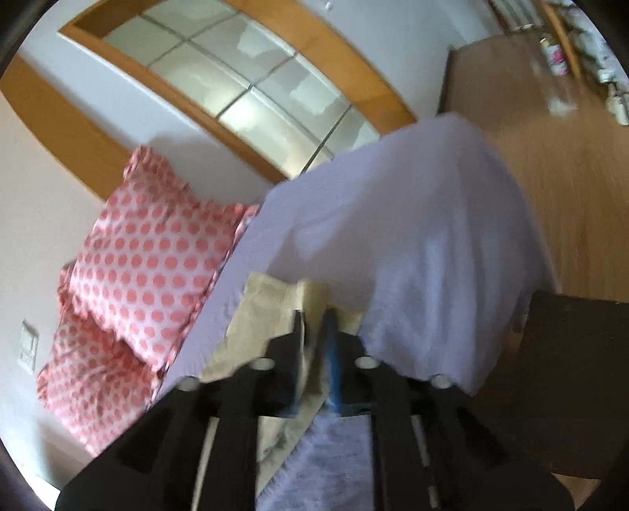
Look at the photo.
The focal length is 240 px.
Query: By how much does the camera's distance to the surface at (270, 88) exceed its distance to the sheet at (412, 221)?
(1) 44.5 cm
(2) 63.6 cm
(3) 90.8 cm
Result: 3
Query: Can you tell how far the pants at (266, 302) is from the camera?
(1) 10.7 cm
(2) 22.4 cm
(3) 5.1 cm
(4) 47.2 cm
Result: 2
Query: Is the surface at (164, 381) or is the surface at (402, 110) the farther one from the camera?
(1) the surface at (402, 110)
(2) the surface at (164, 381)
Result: 1
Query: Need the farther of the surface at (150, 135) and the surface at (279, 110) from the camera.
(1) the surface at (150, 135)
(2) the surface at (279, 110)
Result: 2
